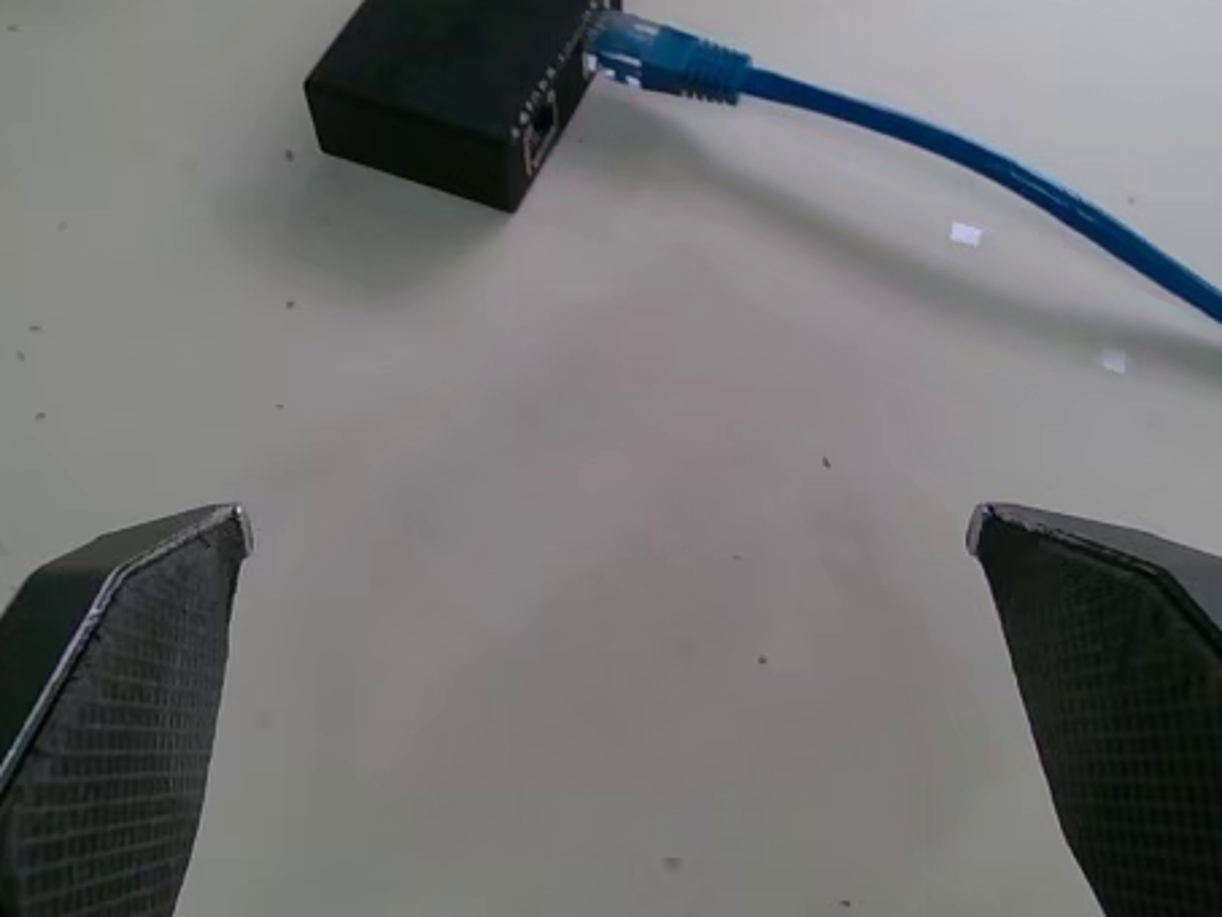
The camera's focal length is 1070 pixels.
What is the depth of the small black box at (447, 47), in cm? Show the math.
True size ≈ 4.8 cm
Edges: (353, 16), (583, 92)
Size in pixels = sqrt((583 - 353)^2 + (92 - 16)^2) = 242 px
Depth = focal length * true size / size in pixels = 1070 * 4.8 / 242 = 21.2 cm
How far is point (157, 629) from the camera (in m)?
0.079
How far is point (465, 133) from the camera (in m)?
0.196
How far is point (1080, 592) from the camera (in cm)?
8.3
